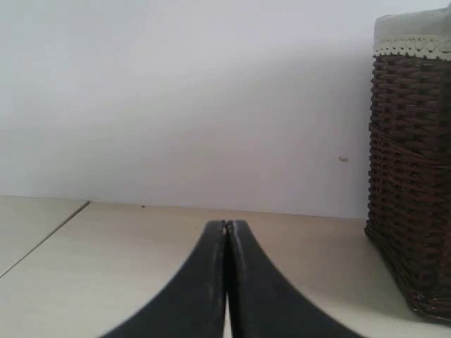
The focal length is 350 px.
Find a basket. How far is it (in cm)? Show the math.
Location: (409, 218)
Endpoints: (408, 55), (408, 302)
Apparent size = 302 - 55 = 247 px
Physical size ≈ 30.2 cm
Distance from the camera = focal length · physical size / apparent size = 350 · 30.2 / 247 = 42.8 cm
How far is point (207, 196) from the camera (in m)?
0.69
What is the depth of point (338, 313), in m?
0.43
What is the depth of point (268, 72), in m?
0.60
